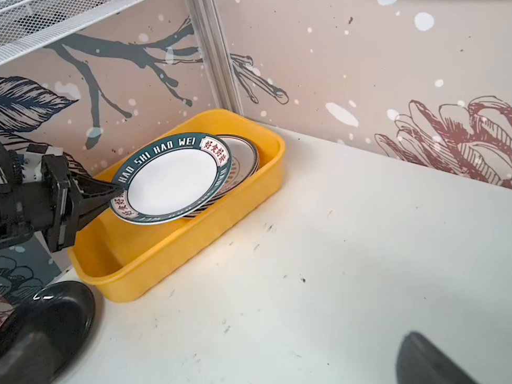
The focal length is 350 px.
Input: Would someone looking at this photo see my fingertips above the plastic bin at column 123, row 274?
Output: no
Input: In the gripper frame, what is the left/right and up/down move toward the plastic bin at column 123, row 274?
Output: left: 12.2 centimetres; down: 24.2 centimetres
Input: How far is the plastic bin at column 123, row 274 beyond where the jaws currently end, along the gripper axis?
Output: 26.6 centimetres
